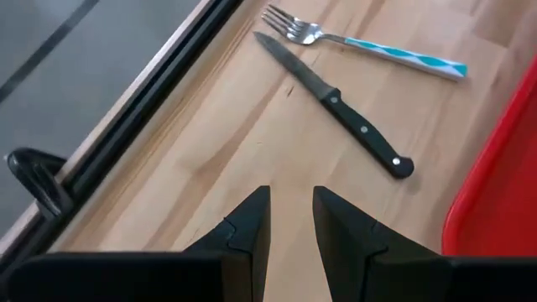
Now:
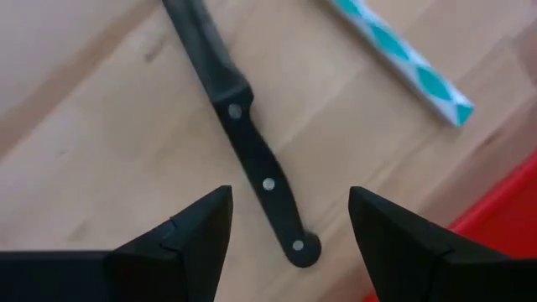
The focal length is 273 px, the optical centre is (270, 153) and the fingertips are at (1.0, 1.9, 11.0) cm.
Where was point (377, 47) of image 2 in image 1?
[392, 56]
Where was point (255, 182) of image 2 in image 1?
[356, 131]
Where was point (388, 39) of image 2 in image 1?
[397, 51]
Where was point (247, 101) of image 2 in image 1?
[338, 93]
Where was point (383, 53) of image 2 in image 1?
[396, 57]
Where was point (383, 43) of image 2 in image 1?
[395, 54]
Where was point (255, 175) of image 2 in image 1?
[354, 126]
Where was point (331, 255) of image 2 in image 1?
[425, 173]
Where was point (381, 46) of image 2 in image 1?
[394, 55]
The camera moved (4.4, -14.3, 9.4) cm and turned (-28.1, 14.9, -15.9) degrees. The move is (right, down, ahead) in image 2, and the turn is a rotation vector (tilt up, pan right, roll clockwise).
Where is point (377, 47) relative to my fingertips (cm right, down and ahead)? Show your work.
Same point in image 1: (392, 56)
Lens distortion: small
Without the rotation = (392, 56) rotated by (28.1, -14.9, 15.9) degrees = (385, -77)
Parallax in y = -77 - 47 = -124 px
Pixels from centre = -77 - 153 = -230 px
Depth = (focal length * move down - pixels from centre * move ahead) / parallax = (273 * (-14.3) - (-230) * 9.4) / (-124) = (-3903.9 - (-2162)) / (-124) = -1741.9 / (-124) = 14.0 cm
Right of the camera = (x - centre x) * depth / focal length = (377 - 270) * 14.0 / 273 = 5.5 cm
Down from the camera = (y - centre y) * depth / focal length = (47 - 153) * 14.0 / 273 = -5.4 cm
From the fingertips = (right, down, depth) - fingertips = (5.5, -5.4, 14.0) - (1.0, 1.9, 11.0) = (4.5, -7.3, 3.0) cm
Between the fingers? no
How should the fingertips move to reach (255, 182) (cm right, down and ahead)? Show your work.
Same point in image 1: (356, 131)
Lens distortion: small
Without the rotation = (356, 131) rotated by (28.1, -14.9, 15.9) degrees = (312, 4)
Parallax in y = 4 - 182 = -178 px
Pixels from centre = 4 - 153 = -149 px
Depth = (focal length * move down - pixels from centre * move ahead) / parallax = (273 * (-14.3) - (-149) * 9.4) / (-178) = (-3903.9 - (-1400.6)) / (-178) = -2503.3 / (-178) = 14.1 cm
Right of the camera = (x - centre x) * depth / focal length = (255 - 270) * 14.1 / 273 = -0.8 cm
Down from the camera = (y - centre y) * depth / focal length = (182 - 153) * 14.1 / 273 = 1.5 cm
From the fingertips = (right, down, depth) - fingertips = (-0.8, 1.5, 14.1) - (1.0, 1.9, 11.0) = (-1.8, -0.4, 3.1) cm
Between the fingers? no
